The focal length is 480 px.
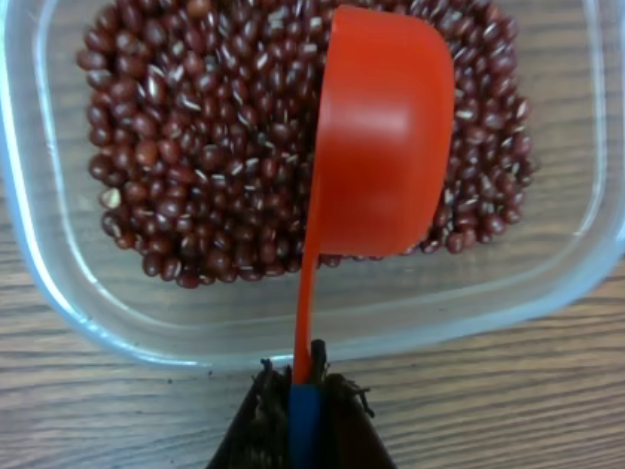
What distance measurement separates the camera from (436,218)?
162 mm

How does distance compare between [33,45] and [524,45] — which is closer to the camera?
[33,45]

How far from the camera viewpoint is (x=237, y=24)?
144 millimetres

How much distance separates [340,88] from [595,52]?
0.501 feet

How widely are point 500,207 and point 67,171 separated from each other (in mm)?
153

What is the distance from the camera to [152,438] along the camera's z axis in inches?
7.56

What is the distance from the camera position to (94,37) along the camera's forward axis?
0.14m

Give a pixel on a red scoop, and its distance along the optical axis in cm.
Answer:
[375, 133], 10.5 cm

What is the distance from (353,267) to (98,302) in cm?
9.8

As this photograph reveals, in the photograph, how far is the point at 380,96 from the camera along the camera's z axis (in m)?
0.10

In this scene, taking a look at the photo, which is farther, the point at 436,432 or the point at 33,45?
the point at 436,432

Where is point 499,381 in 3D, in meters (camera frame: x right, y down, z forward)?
(0.082, 0.064, 0.211)

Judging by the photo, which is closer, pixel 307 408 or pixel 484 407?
pixel 307 408

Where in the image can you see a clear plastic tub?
(45, 277)

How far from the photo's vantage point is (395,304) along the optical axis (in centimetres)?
19.9

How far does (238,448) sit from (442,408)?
0.17 m

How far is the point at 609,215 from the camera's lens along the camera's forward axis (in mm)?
208

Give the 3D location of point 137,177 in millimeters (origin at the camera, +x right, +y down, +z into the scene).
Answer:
(-52, -17, 144)

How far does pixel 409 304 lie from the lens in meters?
0.20
